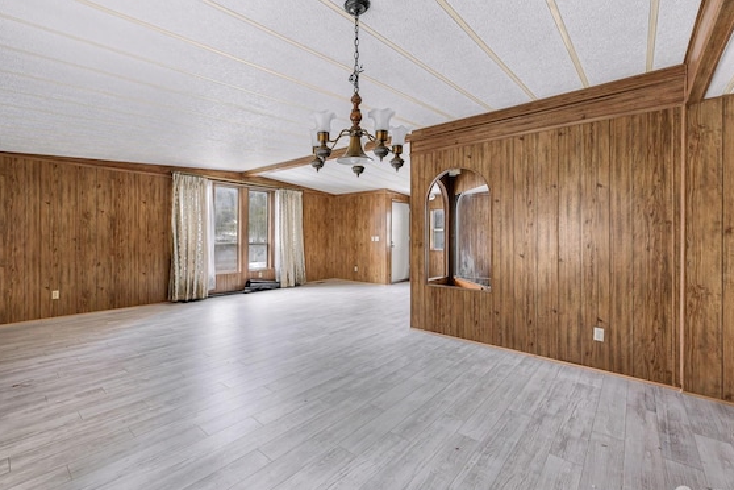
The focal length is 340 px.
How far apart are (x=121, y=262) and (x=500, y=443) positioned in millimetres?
5865

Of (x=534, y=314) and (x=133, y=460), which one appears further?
(x=534, y=314)

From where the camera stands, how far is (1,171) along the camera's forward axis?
4.26 meters

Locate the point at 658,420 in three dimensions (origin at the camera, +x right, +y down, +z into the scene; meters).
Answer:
(1.89, 1.14, 2.35)

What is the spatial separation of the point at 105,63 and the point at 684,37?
147 inches

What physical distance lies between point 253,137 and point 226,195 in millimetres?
3083

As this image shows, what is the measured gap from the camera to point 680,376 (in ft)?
9.09

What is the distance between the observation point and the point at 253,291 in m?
7.06

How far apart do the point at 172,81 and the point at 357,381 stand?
2.78 metres

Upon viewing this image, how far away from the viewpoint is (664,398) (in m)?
2.66

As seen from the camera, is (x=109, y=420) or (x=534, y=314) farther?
(x=534, y=314)

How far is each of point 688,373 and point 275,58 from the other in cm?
378

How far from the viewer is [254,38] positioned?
6.54 feet

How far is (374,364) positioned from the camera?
321 cm

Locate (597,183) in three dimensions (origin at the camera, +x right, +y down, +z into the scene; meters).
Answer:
(1.99, -0.53, 3.06)

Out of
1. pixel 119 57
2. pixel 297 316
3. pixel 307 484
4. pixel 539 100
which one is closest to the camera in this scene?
pixel 307 484

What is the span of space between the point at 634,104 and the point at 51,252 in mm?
7069

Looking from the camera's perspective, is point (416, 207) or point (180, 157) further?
point (180, 157)

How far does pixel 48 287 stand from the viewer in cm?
466

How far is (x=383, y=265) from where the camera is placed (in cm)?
828

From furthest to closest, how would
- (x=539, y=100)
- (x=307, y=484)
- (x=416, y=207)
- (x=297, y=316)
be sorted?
(x=297, y=316), (x=416, y=207), (x=539, y=100), (x=307, y=484)

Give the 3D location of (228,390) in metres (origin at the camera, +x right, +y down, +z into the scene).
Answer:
(-1.09, 1.13, 2.64)

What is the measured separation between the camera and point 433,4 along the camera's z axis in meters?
1.74
